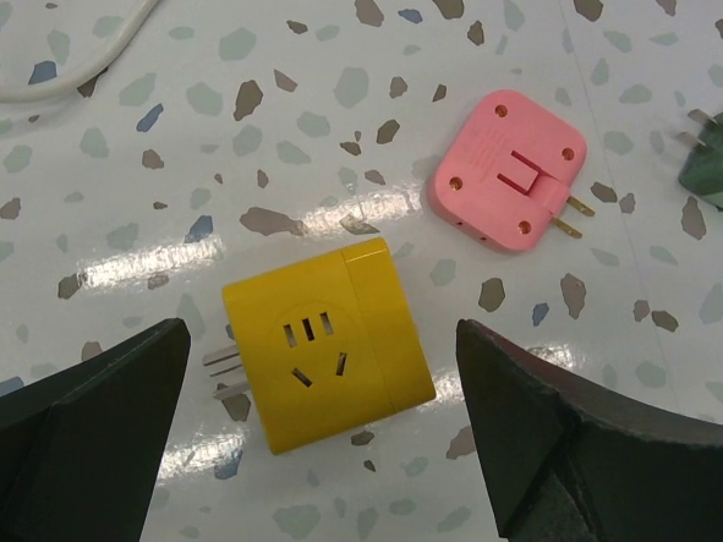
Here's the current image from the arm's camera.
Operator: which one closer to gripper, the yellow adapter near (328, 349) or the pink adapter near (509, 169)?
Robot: the yellow adapter
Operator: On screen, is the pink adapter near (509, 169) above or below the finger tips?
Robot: above
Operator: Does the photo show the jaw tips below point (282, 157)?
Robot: yes
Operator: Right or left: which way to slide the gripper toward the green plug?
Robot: right
